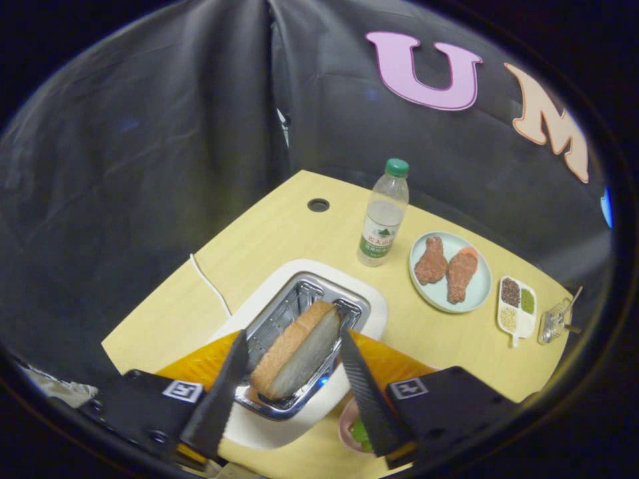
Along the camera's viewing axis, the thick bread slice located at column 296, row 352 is 11.2 centimetres out.
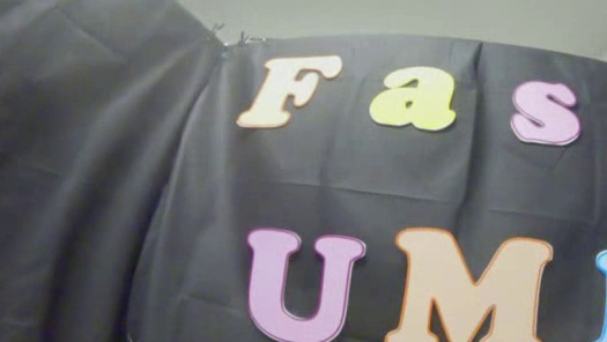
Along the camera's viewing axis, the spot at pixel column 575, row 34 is 187.1 centimetres out.
